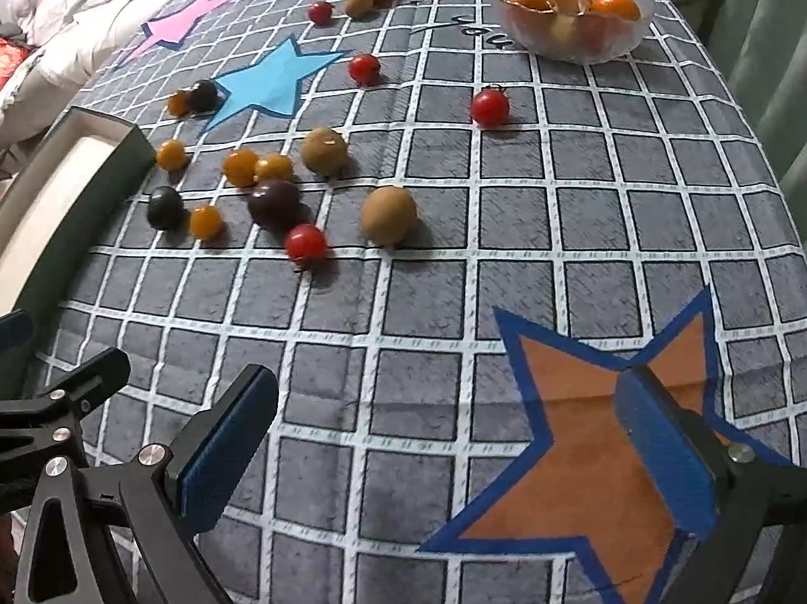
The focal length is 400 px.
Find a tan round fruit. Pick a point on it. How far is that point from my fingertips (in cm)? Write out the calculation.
Where the fingertips would meet: pixel (448, 365), depth ≈ 12.9 cm
Tan round fruit: pixel (387, 213), depth ≈ 17.4 cm
Forward = object depth - fingertip depth = 17.4 - 12.9 = 4.5 cm
Right of the fingertips ≈ -2.6 cm
Down from the fingertips ≈ -5.5 cm
Total distance = √(forward² + right² + down²) = √(4.5² + (-2.6)² + (-5.5)²) = 7.6 cm
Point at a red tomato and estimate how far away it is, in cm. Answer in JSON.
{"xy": [488, 107], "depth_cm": 21.2}
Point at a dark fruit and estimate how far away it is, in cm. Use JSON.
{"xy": [166, 210], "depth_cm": 19.6}
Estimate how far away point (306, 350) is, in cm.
16.4
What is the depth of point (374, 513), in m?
0.128
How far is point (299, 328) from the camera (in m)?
0.169
